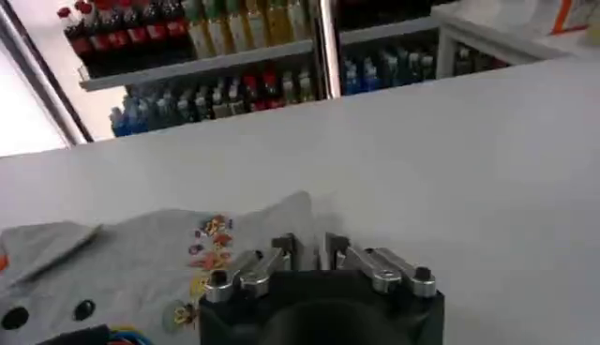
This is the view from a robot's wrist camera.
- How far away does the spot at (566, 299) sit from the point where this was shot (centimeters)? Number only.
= 18.5
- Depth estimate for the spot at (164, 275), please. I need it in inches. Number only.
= 9.3
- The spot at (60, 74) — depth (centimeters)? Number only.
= 175.1
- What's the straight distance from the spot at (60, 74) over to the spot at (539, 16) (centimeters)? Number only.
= 219.7
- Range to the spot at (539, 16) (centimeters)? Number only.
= 60.3
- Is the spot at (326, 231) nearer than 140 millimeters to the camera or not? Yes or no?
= No.
